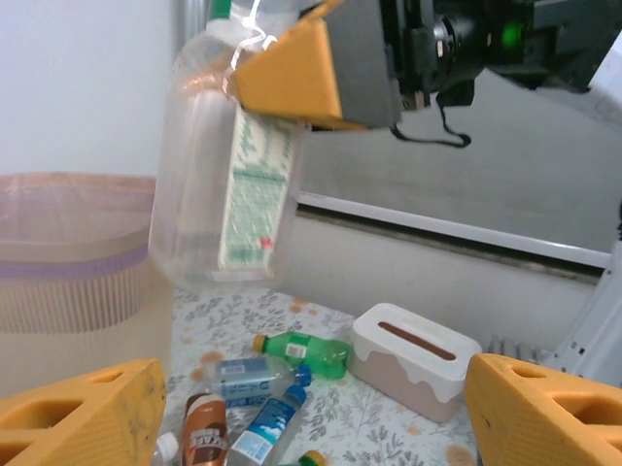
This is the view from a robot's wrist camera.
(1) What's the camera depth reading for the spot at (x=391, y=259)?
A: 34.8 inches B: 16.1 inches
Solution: A
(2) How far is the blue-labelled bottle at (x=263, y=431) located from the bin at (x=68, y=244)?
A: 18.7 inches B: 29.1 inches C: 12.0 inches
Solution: C
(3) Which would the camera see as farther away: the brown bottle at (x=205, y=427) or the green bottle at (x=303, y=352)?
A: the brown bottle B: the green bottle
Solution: B
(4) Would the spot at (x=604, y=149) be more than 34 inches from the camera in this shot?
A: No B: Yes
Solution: A
